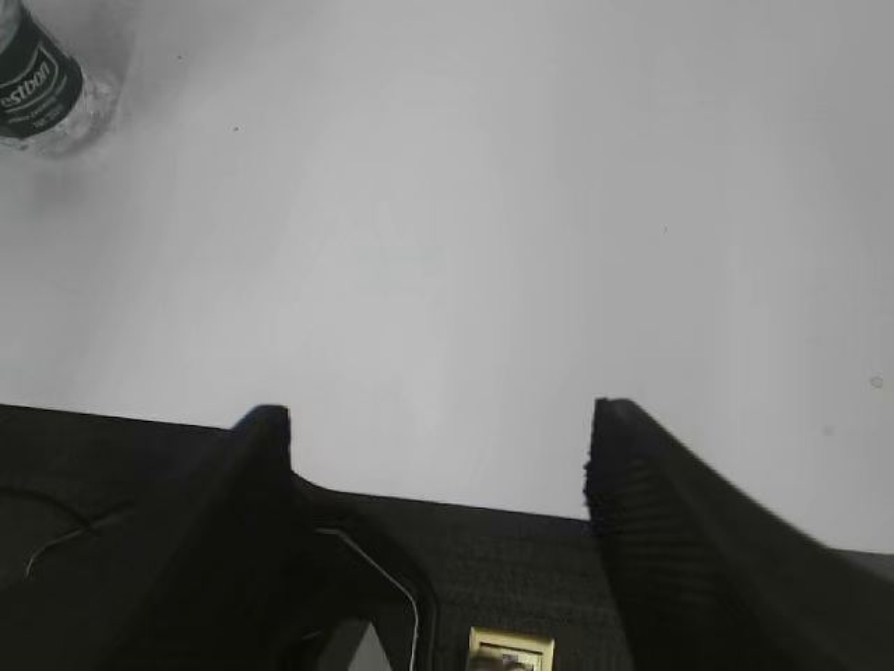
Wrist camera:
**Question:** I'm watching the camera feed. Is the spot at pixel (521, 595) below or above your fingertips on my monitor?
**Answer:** below

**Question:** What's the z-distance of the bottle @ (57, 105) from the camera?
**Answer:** approximately 335mm

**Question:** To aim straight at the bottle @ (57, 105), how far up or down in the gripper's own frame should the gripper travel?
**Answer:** 25mm up

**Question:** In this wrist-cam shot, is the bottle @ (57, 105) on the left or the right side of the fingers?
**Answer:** left

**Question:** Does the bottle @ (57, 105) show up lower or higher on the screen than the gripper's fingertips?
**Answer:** higher

